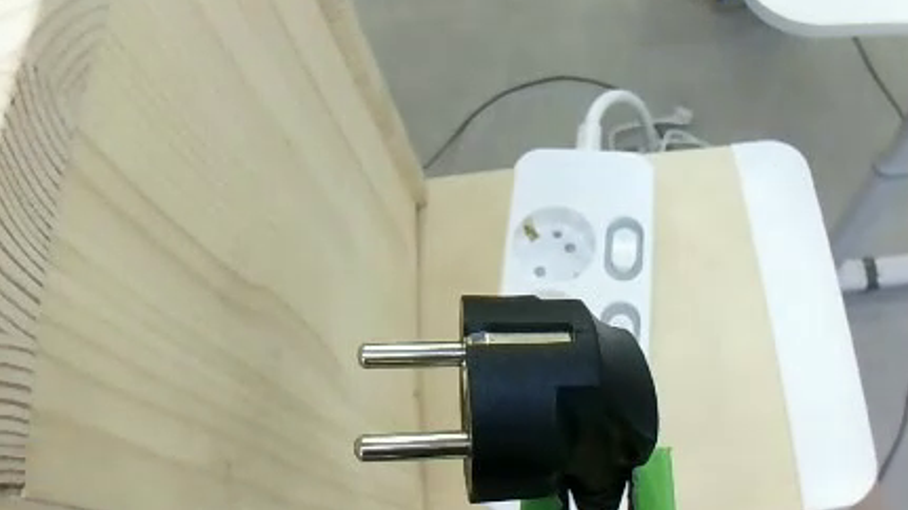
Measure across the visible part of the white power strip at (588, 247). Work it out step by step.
Physical size ≈ 6.9 cm
Edge pixels: (507, 240), (652, 254)
Size in pixels = √((652 − 507)² + (254 − 240)²) = 146 px
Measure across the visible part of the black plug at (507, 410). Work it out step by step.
Physical size ≈ 3.3 cm
Edge pixels: (503, 497), (514, 297)
Size in pixels = √((514 − 503)² + (497 − 297)²) = 200 px
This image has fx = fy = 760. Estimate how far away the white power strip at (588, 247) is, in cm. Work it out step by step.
Distance from the camera = focal length × physical size / size in pixels = 760 × 6.9 / 146 = 35.9 cm
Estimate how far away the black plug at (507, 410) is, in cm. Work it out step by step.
Distance from the camera = focal length × physical size / size in pixels = 760 × 3.3 / 200 = 12.5 cm
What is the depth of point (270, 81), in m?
0.20
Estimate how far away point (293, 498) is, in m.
0.19
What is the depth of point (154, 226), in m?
0.13
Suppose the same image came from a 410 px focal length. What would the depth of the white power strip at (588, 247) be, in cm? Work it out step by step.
Distance from the camera = focal length × physical size / size in pixels = 410 × 6.9 / 146 = 19.4 cm
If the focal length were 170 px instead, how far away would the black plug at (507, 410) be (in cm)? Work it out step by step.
Distance from the camera = focal length × physical size / size in pixels = 170 × 3.3 / 200 = 2.8 cm
